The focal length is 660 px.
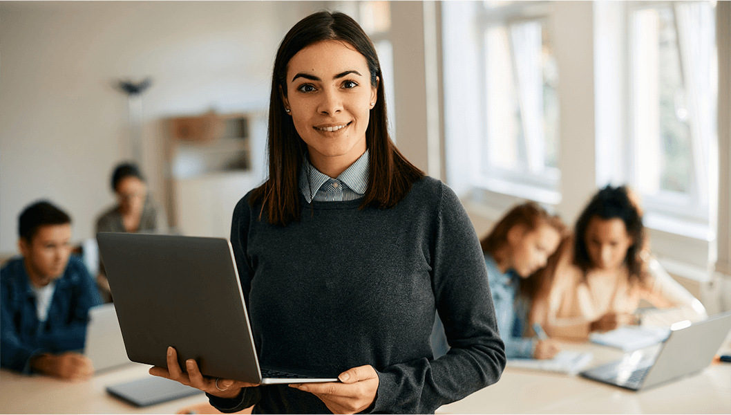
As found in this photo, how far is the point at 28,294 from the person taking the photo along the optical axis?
2551mm

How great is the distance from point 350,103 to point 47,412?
151 centimetres

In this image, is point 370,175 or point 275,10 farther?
point 275,10

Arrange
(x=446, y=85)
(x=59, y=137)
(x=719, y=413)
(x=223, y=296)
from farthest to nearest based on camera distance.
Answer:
1. (x=59, y=137)
2. (x=446, y=85)
3. (x=719, y=413)
4. (x=223, y=296)

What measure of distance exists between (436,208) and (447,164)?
356 centimetres

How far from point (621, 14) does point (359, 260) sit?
3.15m

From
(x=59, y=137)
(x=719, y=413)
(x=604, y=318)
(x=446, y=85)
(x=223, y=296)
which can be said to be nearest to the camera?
(x=223, y=296)

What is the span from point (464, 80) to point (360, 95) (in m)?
3.89

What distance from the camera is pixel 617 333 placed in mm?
2473

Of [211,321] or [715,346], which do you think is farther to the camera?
[715,346]

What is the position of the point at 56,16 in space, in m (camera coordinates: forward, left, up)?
(6.12, 2.85, 1.76)

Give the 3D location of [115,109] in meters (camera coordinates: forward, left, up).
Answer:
(6.52, 2.45, 0.96)

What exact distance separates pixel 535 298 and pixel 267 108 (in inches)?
68.3

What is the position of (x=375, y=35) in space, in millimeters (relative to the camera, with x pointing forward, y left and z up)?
(2213, -33, 572)

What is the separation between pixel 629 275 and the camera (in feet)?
8.95

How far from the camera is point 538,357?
2211 mm

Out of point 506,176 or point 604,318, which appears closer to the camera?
point 604,318

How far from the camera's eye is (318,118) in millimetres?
1043

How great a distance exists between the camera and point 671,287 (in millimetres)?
2715

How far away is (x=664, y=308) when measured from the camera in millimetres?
2688

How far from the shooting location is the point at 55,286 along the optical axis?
2633 mm

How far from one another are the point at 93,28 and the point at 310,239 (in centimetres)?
602

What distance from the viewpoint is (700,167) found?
351cm
